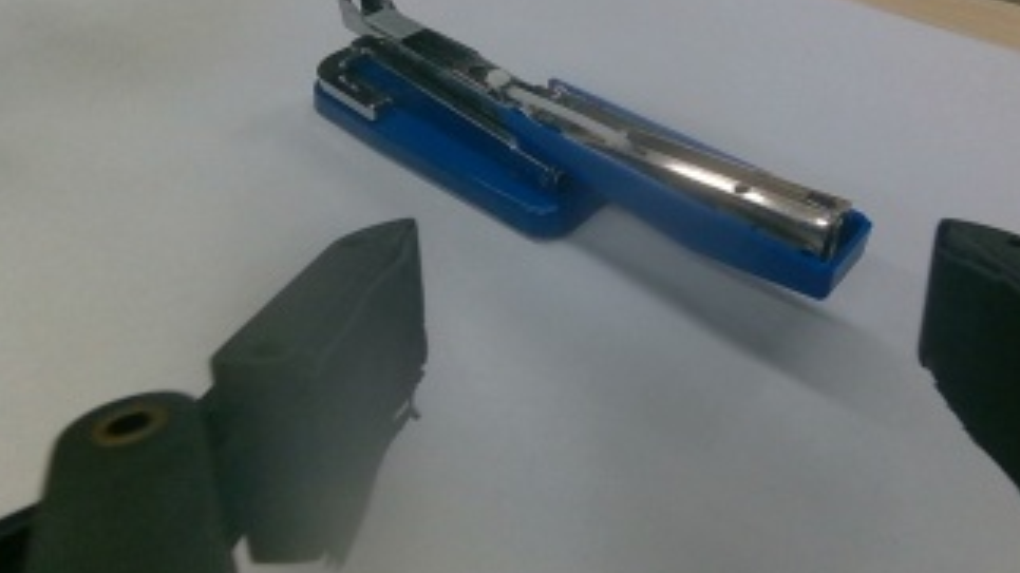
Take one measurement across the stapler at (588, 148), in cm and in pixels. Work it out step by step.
Physical size: about 4.5 cm
Edges: (550, 234), (610, 101)
Size in pixels = sqrt((610 - 550)^2 + (234 - 101)^2) = 146 px
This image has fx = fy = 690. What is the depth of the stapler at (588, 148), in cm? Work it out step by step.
Distance from the camera = focal length * physical size / size in pixels = 690 * 4.5 / 146 = 21.3 cm
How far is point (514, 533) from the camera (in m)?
0.149
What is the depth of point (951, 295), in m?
0.087
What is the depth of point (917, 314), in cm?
19.3
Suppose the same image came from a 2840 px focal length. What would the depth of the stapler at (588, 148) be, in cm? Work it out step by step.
Distance from the camera = focal length * physical size / size in pixels = 2840 * 4.5 / 146 = 87.5 cm
